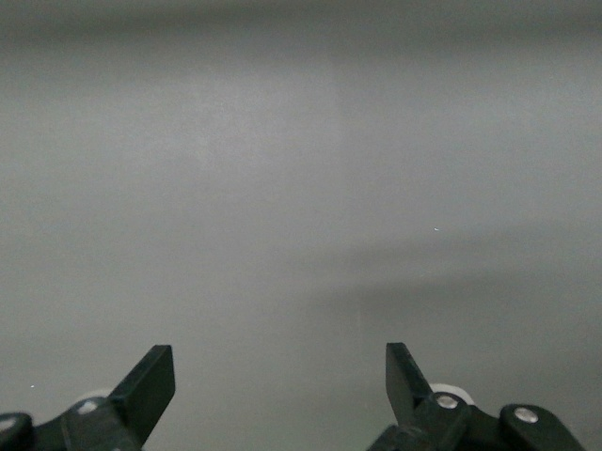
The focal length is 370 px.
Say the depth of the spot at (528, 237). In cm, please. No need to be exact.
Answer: approximately 58 centimetres
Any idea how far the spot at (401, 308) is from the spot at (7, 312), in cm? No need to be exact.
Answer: approximately 65 centimetres
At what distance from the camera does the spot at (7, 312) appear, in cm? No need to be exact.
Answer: approximately 59 centimetres
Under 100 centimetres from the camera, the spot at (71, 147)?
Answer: yep
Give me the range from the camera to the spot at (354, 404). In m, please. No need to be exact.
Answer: approximately 0.62 metres
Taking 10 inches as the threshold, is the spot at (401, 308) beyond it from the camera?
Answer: yep
